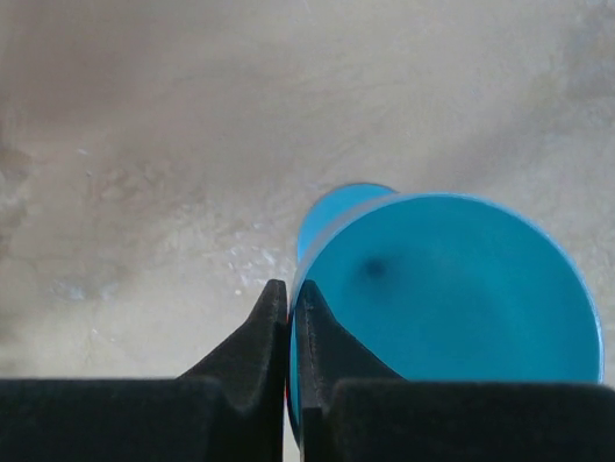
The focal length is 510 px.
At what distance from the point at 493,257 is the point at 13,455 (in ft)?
0.469

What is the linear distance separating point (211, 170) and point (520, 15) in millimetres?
186

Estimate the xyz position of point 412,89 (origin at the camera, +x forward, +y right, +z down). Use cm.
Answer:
(27.6, 5.6, -7.7)

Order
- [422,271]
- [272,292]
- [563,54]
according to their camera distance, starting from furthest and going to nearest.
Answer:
[563,54] > [422,271] > [272,292]

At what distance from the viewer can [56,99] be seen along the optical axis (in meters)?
0.282

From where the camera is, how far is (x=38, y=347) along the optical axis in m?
0.303

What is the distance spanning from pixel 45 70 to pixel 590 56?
0.297 m

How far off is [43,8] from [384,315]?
253mm

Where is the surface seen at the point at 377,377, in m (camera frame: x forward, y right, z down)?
(0.079, 0.011, 0.023)

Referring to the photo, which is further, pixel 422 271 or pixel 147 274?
pixel 147 274

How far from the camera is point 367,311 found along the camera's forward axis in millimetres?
165

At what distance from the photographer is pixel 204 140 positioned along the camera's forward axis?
283 millimetres

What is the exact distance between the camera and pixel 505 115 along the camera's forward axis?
0.276m

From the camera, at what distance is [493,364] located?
0.153 metres

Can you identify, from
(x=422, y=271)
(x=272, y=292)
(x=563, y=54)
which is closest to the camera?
(x=272, y=292)

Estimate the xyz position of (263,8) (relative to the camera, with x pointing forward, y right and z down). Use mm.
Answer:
(272, -24, -119)

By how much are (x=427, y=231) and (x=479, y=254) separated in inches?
0.68

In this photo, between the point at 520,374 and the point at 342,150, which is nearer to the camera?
the point at 520,374

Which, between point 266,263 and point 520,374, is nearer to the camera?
point 520,374

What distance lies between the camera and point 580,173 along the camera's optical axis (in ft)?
0.918

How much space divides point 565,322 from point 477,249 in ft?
0.103

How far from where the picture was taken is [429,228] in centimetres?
15.6

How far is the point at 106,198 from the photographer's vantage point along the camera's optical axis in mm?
289
